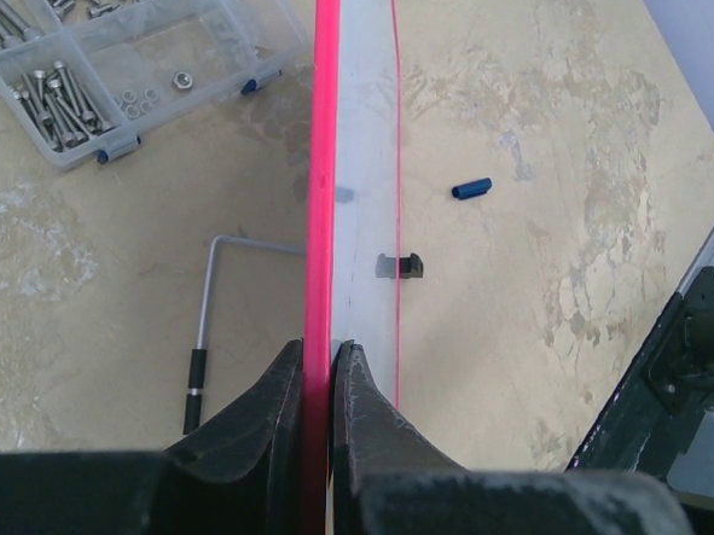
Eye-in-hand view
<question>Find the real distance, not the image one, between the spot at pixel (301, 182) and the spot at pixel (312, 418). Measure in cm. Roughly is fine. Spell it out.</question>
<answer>Thirty-two centimetres</answer>
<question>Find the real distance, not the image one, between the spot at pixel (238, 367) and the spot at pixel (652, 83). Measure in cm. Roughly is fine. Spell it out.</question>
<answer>Sixty-two centimetres</answer>
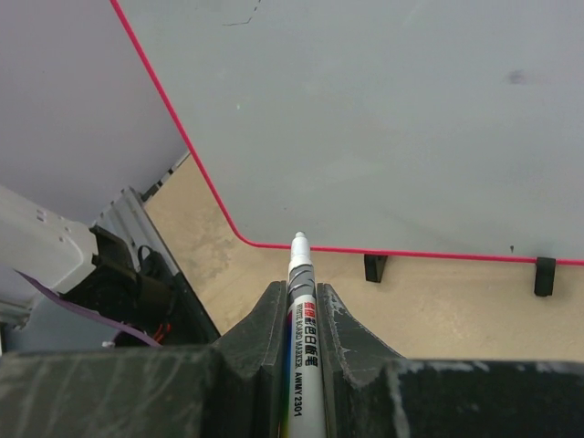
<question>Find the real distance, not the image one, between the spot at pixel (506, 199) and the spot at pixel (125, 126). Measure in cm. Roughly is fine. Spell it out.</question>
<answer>Sixty-two centimetres</answer>
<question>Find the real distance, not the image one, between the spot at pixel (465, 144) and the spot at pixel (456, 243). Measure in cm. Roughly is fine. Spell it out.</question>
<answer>Ten centimetres</answer>
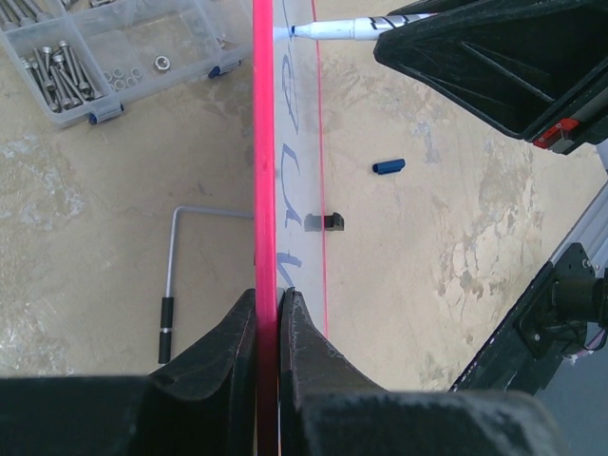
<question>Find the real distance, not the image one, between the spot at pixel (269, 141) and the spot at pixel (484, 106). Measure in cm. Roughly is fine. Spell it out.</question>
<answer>Thirteen centimetres</answer>
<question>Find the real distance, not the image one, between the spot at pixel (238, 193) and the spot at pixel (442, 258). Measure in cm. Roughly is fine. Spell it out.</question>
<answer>Twenty-eight centimetres</answer>
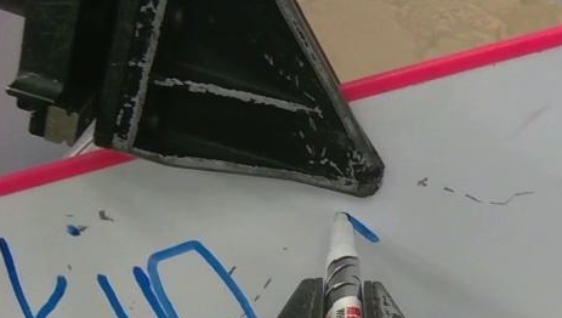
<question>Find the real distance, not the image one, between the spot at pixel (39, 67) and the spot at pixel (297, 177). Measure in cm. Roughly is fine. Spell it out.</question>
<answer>Eight centimetres</answer>
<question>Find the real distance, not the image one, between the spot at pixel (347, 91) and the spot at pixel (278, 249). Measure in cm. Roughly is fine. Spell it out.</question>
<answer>Six centimetres</answer>
